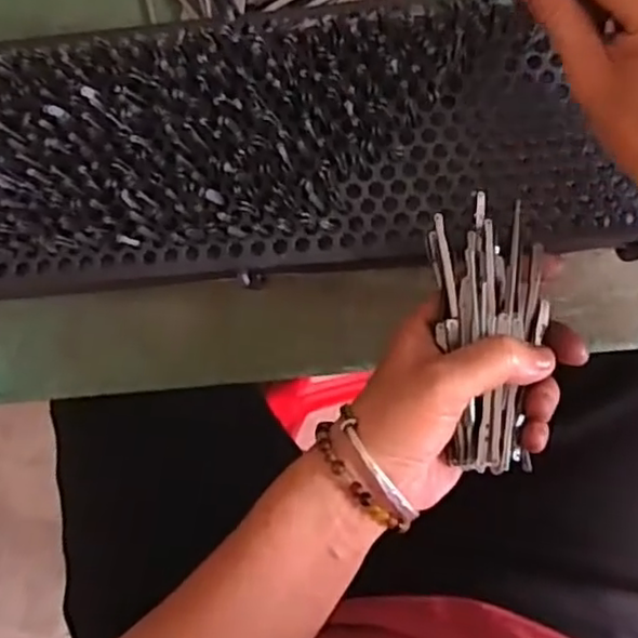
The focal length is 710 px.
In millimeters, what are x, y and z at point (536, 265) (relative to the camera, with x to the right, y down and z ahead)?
(107, -27, 345)

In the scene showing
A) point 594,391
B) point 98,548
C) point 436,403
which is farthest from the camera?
point 98,548

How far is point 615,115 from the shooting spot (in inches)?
10.86

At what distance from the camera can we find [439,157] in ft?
1.19

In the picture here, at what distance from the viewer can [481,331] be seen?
1.081ft

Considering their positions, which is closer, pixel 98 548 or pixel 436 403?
pixel 436 403

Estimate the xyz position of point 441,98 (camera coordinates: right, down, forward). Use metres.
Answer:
(0.066, -0.118, 0.362)

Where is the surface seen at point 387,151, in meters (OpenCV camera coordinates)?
(0.036, -0.089, 0.363)

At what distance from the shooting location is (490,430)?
12.91 inches

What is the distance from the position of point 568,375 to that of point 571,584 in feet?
0.40

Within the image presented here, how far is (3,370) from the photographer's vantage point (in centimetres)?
45.4

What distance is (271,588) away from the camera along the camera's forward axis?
12.96 inches

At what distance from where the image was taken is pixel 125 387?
1.478ft

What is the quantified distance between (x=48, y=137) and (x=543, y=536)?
369 millimetres

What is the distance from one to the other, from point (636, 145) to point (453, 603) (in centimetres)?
26.1

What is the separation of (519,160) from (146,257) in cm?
20.4

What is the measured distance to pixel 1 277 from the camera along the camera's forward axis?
0.39 meters

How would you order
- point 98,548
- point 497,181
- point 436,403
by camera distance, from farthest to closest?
point 98,548
point 497,181
point 436,403

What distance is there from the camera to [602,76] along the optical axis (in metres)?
0.27

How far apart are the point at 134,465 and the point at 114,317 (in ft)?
0.43

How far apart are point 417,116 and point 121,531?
35.5 cm

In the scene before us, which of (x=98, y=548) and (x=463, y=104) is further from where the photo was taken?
(x=98, y=548)
